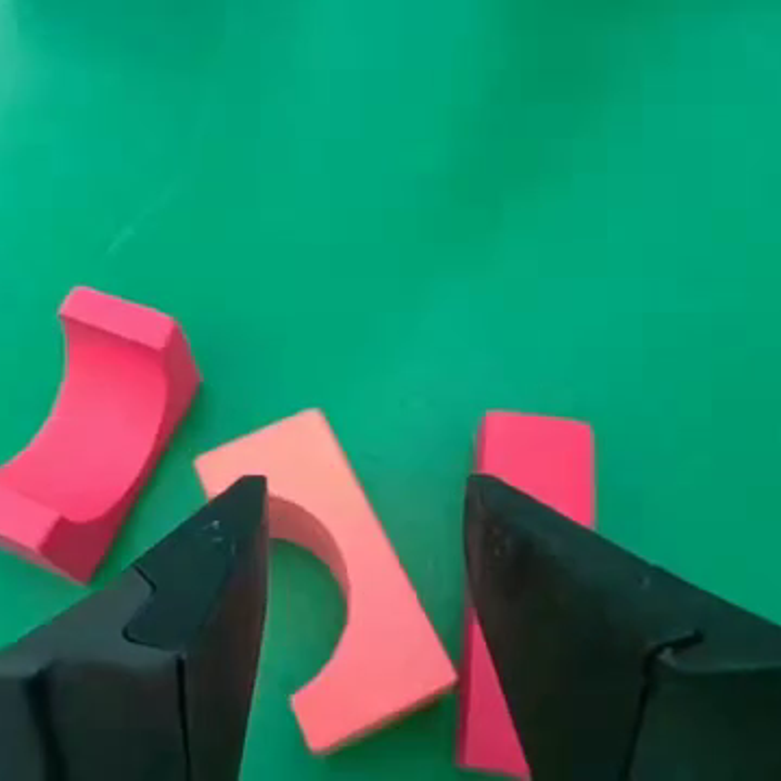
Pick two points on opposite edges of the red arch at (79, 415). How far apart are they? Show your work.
True size ≈ 6.0 cm
Edge pixels: (6, 544), (142, 307)
Apparent size = sqrt((142 - 6)^2 + (544 - 307)^2) = 273 px
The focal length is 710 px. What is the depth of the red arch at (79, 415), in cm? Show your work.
Distance from the camera = focal length * true size / apparent size = 710 * 6.0 / 273 = 15.6 cm
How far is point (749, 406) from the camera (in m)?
0.175
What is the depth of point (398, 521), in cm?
16.7
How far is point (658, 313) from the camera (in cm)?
19.0
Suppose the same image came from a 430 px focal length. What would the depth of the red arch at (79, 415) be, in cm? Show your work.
Distance from the camera = focal length * true size / apparent size = 430 * 6.0 / 273 = 9.5 cm
